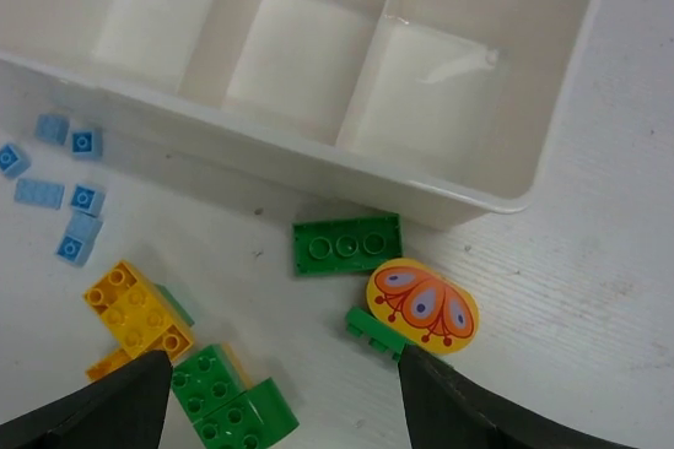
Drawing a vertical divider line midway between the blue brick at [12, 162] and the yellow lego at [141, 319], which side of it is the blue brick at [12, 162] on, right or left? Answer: Left
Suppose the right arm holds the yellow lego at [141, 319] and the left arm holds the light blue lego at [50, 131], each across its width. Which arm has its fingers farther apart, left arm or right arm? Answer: Right arm
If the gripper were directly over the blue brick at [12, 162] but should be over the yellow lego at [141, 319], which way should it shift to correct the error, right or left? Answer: Right
